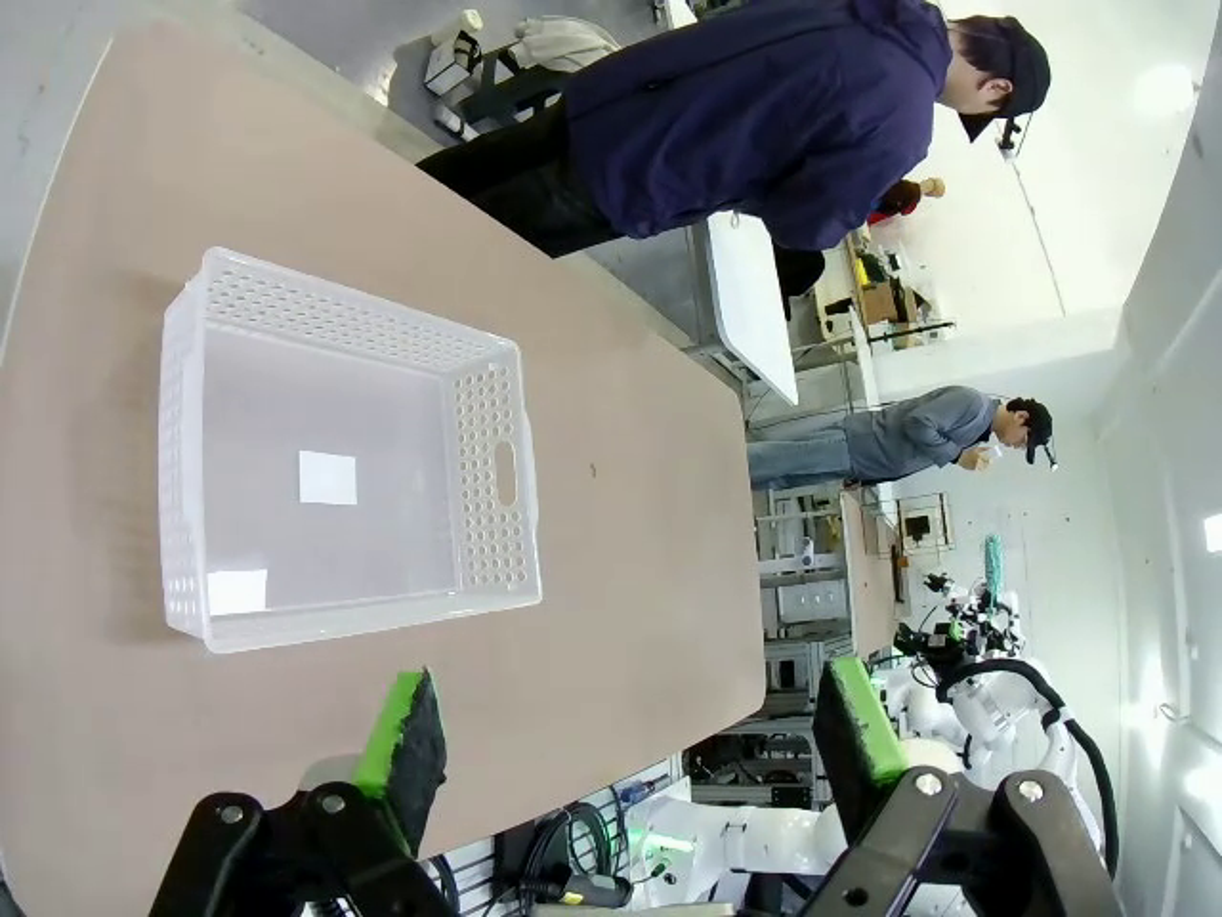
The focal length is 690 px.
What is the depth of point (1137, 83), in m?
2.538
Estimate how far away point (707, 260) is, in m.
1.388
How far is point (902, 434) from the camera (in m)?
2.294
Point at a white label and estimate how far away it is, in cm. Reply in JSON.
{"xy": [329, 480], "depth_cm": 45.7}
